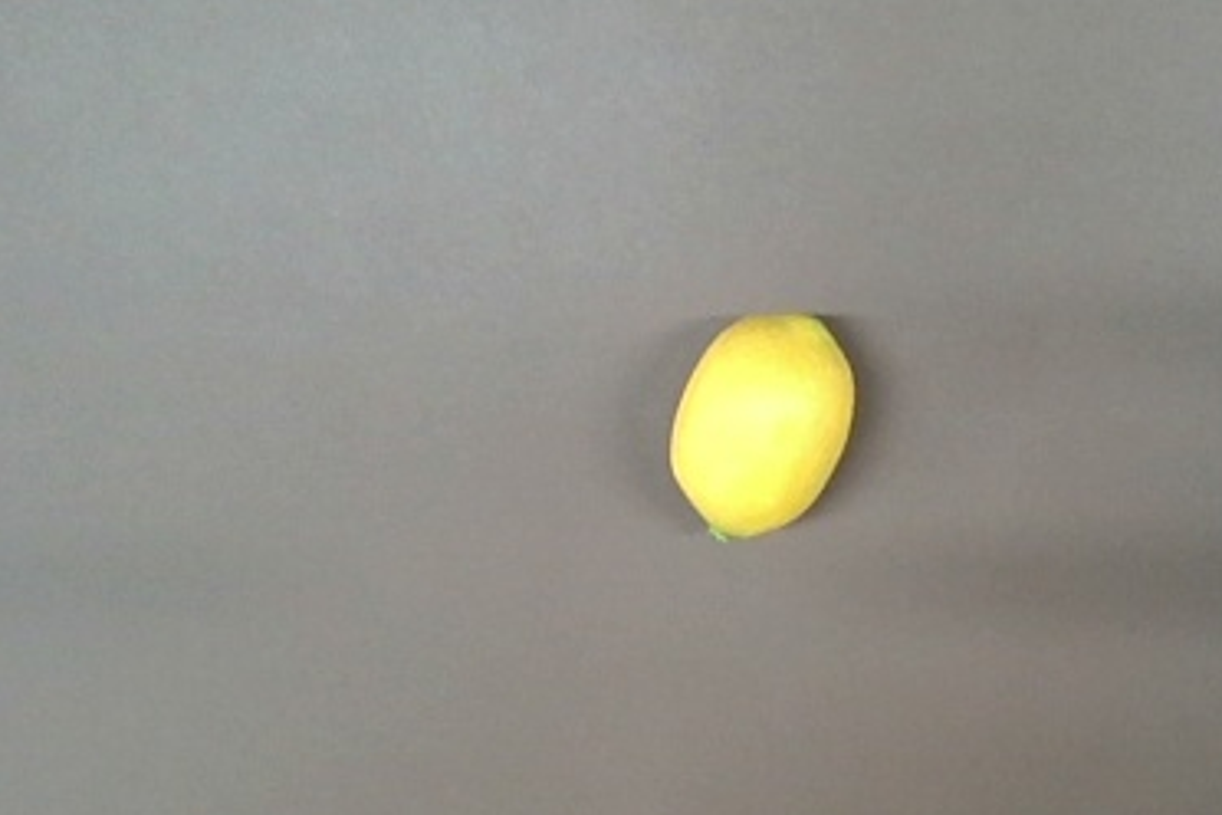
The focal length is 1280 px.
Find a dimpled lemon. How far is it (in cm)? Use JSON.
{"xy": [760, 435], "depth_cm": 44.9}
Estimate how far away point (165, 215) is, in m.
0.49
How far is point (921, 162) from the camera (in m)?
0.48
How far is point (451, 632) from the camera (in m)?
0.53
